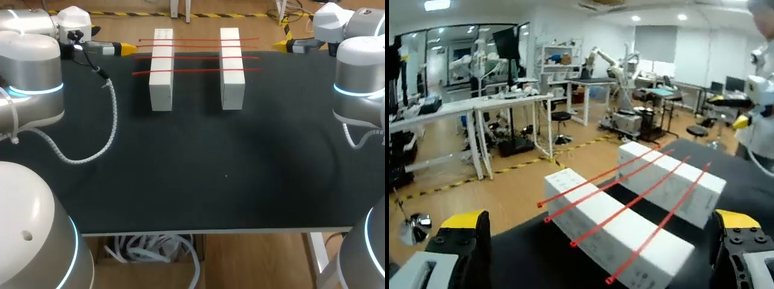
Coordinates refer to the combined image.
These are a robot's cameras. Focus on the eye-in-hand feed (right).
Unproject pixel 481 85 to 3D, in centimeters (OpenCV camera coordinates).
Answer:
(-152.1, -85.7, 252.7)

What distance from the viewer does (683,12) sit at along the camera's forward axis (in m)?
3.071

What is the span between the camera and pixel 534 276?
26.8cm

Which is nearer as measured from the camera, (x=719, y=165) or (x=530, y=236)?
(x=530, y=236)

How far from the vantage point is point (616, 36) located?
5397mm

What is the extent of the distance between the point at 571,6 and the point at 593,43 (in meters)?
1.413

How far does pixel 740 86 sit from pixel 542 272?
4.698m

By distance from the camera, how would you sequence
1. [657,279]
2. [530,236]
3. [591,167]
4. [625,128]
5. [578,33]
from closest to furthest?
1. [657,279]
2. [530,236]
3. [591,167]
4. [625,128]
5. [578,33]

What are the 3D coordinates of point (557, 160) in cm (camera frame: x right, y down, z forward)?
(-28.1, 18.6, 222.7)

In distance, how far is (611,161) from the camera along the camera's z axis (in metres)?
2.223

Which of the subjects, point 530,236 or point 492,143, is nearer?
point 530,236

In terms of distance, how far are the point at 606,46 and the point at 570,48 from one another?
4.434ft

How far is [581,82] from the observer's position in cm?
305.7

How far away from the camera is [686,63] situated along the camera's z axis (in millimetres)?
4535

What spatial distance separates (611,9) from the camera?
400.7 centimetres

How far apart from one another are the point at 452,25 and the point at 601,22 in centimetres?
447.6

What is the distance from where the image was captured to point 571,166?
2.102 m

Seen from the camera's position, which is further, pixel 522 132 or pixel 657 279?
pixel 522 132

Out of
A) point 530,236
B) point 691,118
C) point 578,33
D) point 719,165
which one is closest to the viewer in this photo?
point 530,236

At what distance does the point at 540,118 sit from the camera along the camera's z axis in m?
3.629

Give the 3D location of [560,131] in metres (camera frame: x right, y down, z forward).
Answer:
(-0.343, -0.207, 3.067)

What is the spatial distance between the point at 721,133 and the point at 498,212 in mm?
3632

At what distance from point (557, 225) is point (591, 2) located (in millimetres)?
4735
